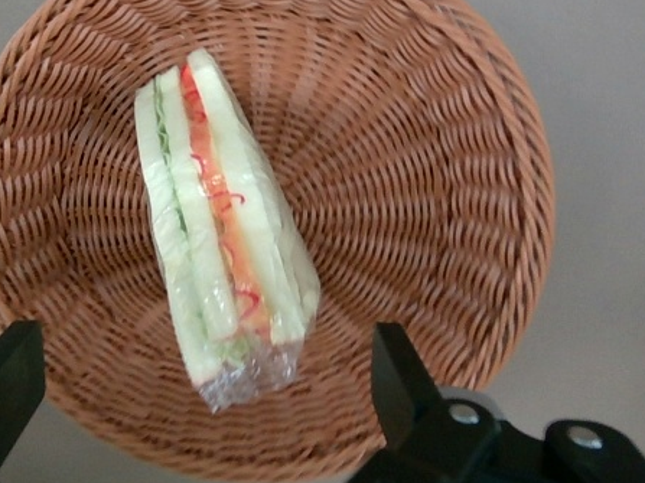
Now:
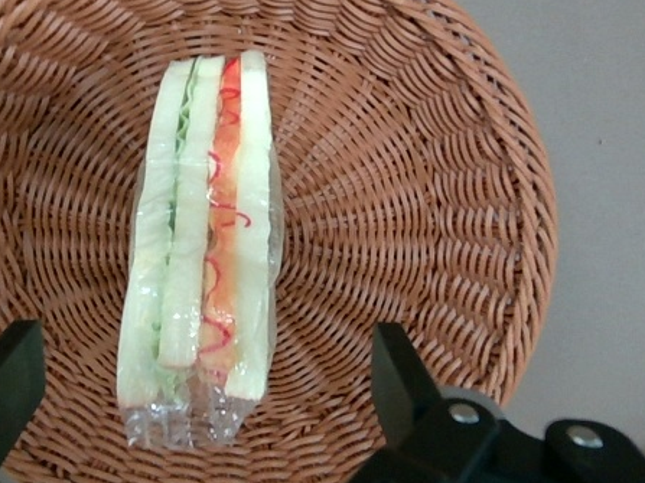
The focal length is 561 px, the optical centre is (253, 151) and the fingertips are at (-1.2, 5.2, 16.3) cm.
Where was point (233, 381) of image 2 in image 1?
[274, 332]
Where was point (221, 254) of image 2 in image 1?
[228, 235]
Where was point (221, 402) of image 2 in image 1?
[270, 352]
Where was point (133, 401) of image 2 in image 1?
[204, 377]
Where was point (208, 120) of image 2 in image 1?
[182, 127]
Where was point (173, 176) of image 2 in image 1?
[171, 187]
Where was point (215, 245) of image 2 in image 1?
[223, 230]
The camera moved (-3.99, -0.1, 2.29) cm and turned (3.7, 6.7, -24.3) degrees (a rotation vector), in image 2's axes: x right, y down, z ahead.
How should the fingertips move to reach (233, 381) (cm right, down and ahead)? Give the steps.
Same point in image 1: (274, 332)
Lens distortion: small
With the camera's turn undone = (274, 332) rotated by (-3.7, -6.7, 24.3) degrees = (123, 352)
Parallax in x = 123 - 233 = -110 px
Pixels from centre = 123 - 253 = -130 px
Depth = (focal length * move right - pixels from centre * move ahead) / parallax = (561 * (-3.99) - (-130) * 2.29) / (-110) = (-2238.39 - (-297.7)) / (-110) = -1940.69 / (-110) = 17.6 cm
Right of the camera = (x - centre x) * depth / focal length = (233 - 253) * 17.6 / 561 = -0.6 cm
Down from the camera = (y - centre y) * depth / focal length = (381 - 151) * 17.6 / 561 = 7.2 cm
Offset = (right, down, depth) - fingertips = (-0.6, 7.2, 17.6) - (-1.2, 5.2, 16.3) = (0.6, 2.0, 1.3) cm
Between the fingers? no
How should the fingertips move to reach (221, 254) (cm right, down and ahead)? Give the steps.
Same point in image 1: (228, 235)
Lens distortion: small
With the camera's turn undone = (228, 235) rotated by (-3.7, -6.7, 24.3) degrees = (122, 241)
Parallax in x = 122 - 221 = -99 px
Pixels from centre = 122 - 253 = -131 px
Depth = (focal length * move right - pixels from centre * move ahead) / parallax = (561 * (-3.99) - (-131) * 2.29) / (-99) = (-2238.39 - (-299.99)) / (-99) = -1938.4 / (-99) = 19.6 cm
Right of the camera = (x - centre x) * depth / focal length = (221 - 253) * 19.6 / 561 = -1.1 cm
Down from the camera = (y - centre y) * depth / focal length = (254 - 151) * 19.6 / 561 = 3.6 cm
Offset = (right, down, depth) - fingertips = (-1.1, 3.6, 19.6) - (-1.2, 5.2, 16.3) = (0.1, -1.6, 3.3) cm
Between the fingers? no
